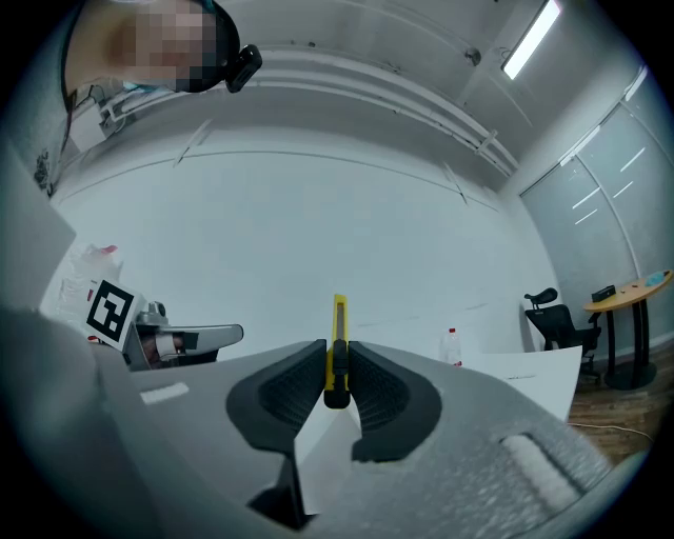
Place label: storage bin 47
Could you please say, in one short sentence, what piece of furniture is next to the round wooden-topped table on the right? A black office chair is next to the table.
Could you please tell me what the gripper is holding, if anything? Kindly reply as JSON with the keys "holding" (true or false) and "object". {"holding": true, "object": "yellow utility knife"}
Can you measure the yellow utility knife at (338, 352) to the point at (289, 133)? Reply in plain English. I get 58.9 inches.
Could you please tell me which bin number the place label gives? Bin 47
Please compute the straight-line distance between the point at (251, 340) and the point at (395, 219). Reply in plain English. That's roughly 37.5 inches.
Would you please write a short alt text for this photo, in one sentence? A wide fisheye view from a gripper in a white-walled room with office furniture off to the right.
